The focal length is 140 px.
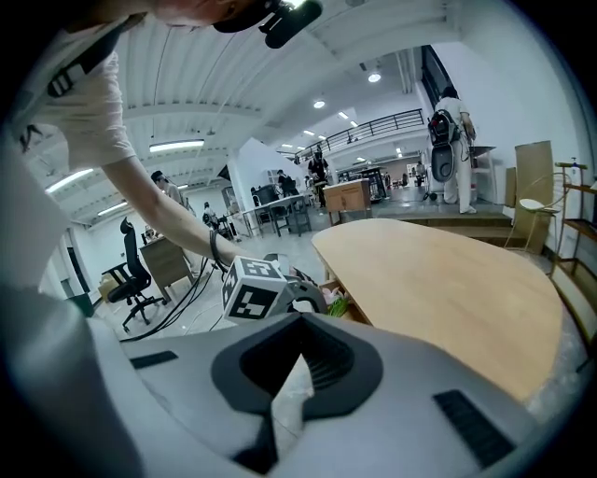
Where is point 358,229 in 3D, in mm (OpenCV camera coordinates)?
(322, -68, 746)

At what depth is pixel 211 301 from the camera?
4.318 ft

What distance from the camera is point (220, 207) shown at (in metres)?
4.977

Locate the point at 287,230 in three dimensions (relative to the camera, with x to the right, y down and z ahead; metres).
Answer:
(-0.325, -0.292, 3.621)

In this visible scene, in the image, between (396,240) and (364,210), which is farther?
(364,210)

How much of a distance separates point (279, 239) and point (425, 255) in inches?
107.85

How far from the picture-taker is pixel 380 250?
0.458 m

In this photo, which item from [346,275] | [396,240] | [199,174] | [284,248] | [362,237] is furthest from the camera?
[199,174]

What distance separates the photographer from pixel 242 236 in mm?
4220

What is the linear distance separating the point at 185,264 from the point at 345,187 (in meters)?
2.345

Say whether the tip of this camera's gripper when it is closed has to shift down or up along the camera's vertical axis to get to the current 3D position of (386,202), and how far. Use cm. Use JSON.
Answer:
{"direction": "up", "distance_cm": 84.1}

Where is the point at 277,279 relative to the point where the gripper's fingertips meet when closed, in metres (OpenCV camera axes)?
(-0.024, -0.001, 0.080)

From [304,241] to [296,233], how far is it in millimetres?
678

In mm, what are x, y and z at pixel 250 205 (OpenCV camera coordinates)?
(-1488, -1063, 4019)

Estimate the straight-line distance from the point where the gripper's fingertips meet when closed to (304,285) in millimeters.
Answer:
126

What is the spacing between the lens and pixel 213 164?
161.88 inches

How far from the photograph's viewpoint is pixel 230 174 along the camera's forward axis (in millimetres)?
3970

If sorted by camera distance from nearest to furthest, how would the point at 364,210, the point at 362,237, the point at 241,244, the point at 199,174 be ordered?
the point at 362,237, the point at 364,210, the point at 241,244, the point at 199,174

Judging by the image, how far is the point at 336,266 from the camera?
439 millimetres

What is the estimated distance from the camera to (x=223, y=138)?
297.1 cm

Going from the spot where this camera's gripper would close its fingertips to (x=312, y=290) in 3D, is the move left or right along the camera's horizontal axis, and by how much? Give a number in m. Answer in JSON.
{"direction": "right", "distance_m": 0.029}

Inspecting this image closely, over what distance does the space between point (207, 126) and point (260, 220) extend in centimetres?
269.6

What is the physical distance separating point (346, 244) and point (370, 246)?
0.107 m

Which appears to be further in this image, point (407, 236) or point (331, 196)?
point (331, 196)

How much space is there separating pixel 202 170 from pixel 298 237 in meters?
4.572

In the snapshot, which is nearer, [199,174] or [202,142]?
[202,142]

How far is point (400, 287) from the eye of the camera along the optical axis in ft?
0.897
